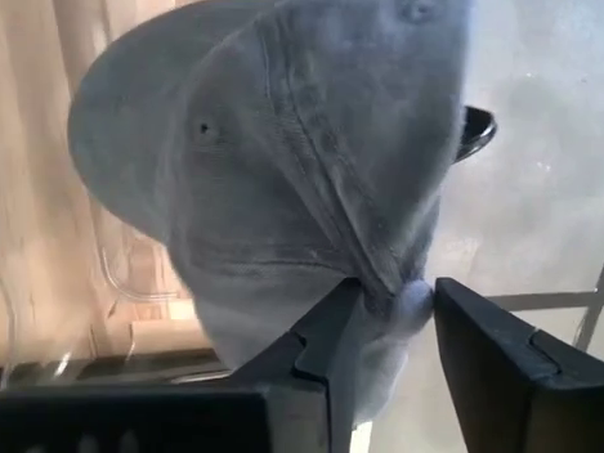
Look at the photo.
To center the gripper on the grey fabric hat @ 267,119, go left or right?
Left.
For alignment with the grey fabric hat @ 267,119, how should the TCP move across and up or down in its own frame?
1.4in to the left and 1.7in up.
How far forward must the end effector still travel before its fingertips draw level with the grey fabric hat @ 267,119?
0.7in.
